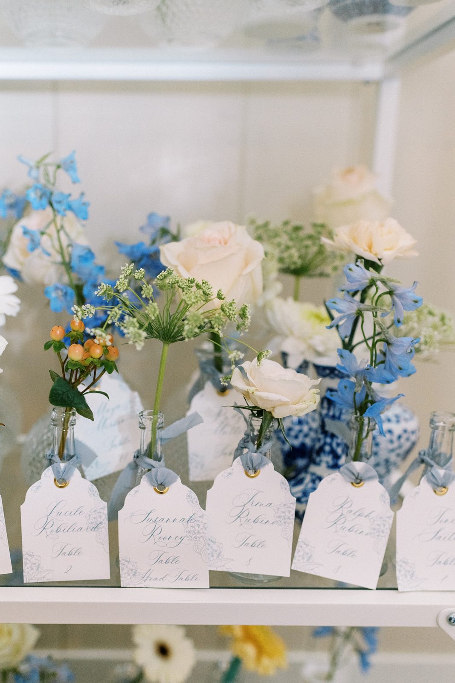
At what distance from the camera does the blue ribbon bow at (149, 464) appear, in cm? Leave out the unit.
56.5
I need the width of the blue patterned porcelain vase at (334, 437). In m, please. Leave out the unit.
0.110
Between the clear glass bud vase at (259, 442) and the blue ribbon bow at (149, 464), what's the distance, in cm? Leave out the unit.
7.6
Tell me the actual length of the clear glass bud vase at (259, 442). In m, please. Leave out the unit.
0.113
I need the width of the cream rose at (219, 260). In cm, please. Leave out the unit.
7.4
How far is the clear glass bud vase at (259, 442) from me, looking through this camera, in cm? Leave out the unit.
57.2
